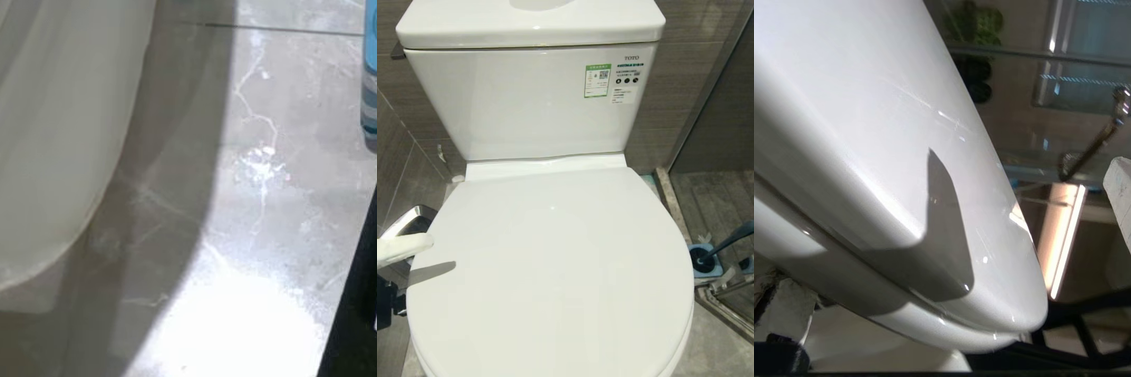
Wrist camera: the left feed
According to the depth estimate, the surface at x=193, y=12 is 84cm from the camera.
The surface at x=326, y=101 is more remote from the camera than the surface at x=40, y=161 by 11cm.
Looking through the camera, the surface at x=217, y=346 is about 71cm away.
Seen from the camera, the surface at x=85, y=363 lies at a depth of 73cm.
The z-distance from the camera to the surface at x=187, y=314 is 73cm.
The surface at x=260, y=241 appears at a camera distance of 74cm.
